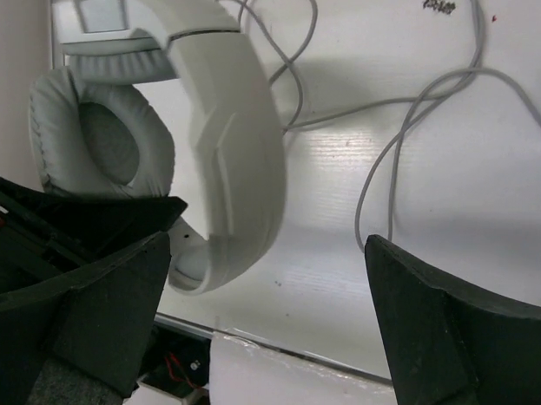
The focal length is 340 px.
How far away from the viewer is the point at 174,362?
490mm

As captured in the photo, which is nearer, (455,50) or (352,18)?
(455,50)

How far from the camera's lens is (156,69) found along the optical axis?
17.8 cm

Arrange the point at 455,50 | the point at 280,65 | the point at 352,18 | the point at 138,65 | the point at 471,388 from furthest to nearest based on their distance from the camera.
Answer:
the point at 280,65 → the point at 352,18 → the point at 455,50 → the point at 138,65 → the point at 471,388

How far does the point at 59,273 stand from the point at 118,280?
0.404ft

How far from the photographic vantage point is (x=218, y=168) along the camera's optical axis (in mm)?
139

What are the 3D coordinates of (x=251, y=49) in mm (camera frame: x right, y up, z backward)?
(-9, 71, -157)

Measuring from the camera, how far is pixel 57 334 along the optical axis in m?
0.077

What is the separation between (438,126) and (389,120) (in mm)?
46

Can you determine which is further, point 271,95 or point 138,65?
point 138,65

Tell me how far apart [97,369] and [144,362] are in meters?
0.436

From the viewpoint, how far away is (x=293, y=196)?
396mm

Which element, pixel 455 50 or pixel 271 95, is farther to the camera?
pixel 455 50

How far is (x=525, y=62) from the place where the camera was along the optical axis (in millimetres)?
285

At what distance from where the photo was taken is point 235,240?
0.156 m

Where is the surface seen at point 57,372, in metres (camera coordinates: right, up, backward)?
(-0.048, -0.038, -0.078)

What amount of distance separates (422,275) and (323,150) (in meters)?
0.290

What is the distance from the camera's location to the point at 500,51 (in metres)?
0.292

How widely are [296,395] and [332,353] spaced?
0.252 ft

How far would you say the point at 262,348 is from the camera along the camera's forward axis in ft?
1.427

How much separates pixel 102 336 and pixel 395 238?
12.17 inches

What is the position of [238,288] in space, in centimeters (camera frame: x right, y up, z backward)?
(-4.1, -11.1, -44.4)

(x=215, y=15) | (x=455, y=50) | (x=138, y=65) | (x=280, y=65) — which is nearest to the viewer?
(x=215, y=15)
